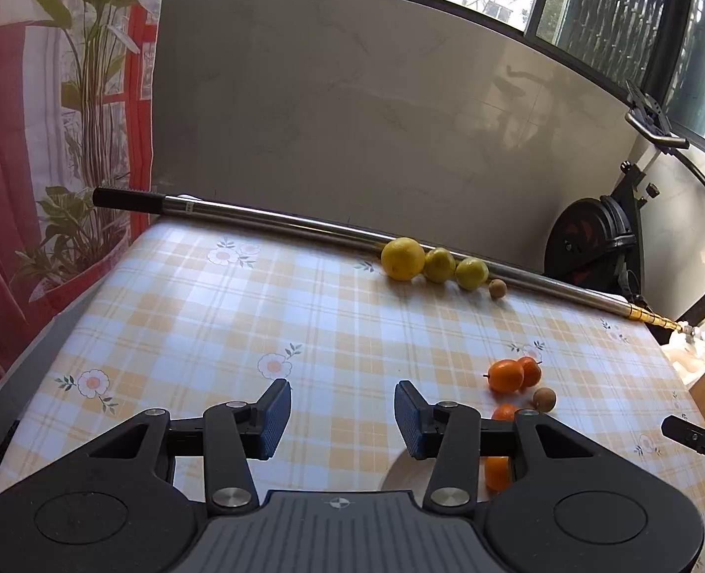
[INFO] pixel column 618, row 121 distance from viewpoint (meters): 1.2
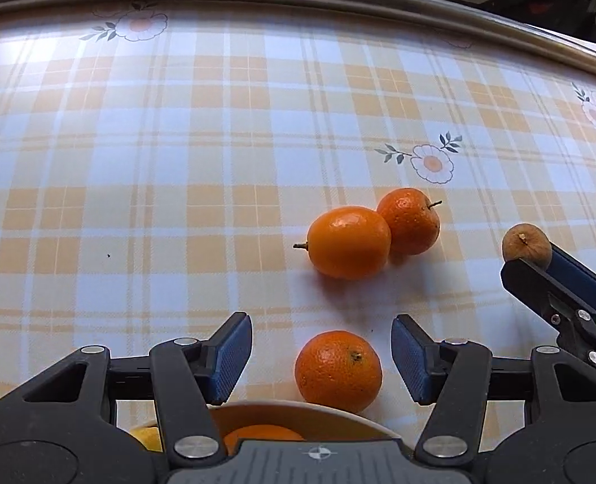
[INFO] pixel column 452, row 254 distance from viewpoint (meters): 0.2
